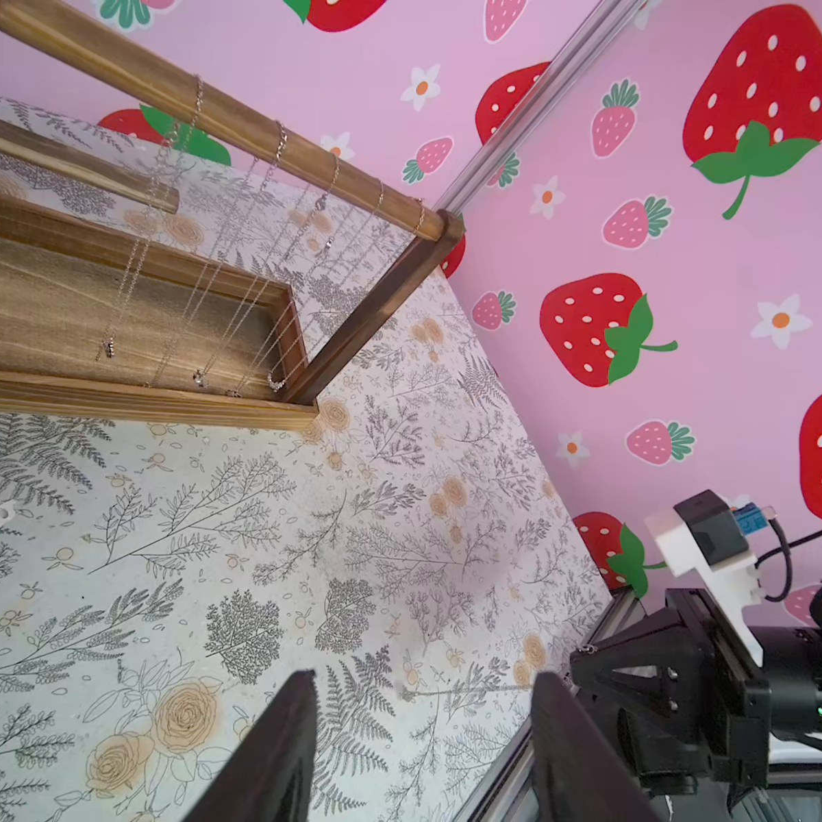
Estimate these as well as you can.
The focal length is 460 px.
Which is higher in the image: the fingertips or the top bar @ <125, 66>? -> the top bar @ <125, 66>
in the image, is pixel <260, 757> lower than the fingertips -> yes
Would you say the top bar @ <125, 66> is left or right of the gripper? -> left
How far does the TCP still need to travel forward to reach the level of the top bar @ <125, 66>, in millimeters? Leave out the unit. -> 157
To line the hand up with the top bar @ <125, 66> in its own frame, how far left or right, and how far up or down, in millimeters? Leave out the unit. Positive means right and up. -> [-120, 124]
